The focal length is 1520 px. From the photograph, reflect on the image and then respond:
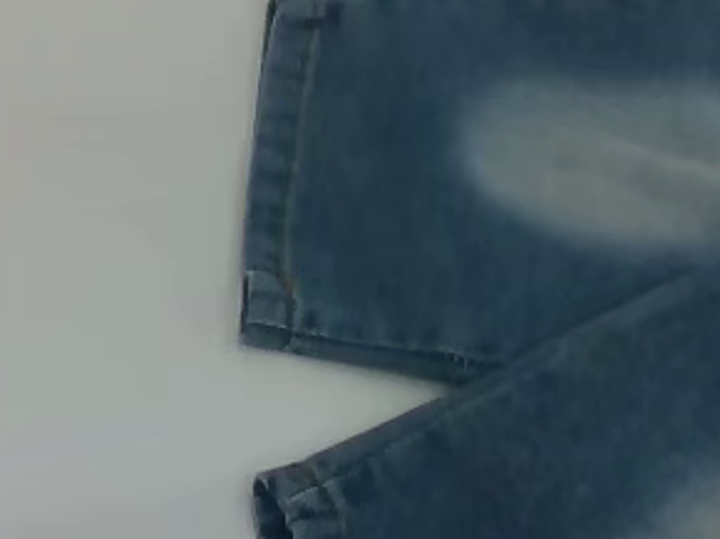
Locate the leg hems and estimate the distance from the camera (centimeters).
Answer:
(271,309), 53.6 centimeters

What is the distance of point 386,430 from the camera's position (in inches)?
19.83

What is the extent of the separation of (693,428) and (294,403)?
13.4cm

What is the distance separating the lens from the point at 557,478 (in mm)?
486

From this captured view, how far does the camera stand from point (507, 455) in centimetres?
49.2

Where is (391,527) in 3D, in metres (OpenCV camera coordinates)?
(0.010, 0.082, 0.478)

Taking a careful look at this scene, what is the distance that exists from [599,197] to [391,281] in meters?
0.091

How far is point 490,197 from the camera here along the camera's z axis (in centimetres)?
58.0

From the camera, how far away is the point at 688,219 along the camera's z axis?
22.64 inches

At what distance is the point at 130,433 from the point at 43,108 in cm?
16.0

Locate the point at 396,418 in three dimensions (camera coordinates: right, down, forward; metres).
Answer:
(0.012, 0.050, 0.507)

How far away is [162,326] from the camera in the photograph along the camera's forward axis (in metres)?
0.539

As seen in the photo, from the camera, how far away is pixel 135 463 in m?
0.500

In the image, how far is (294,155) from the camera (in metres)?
0.595

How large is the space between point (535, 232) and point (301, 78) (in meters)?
0.122
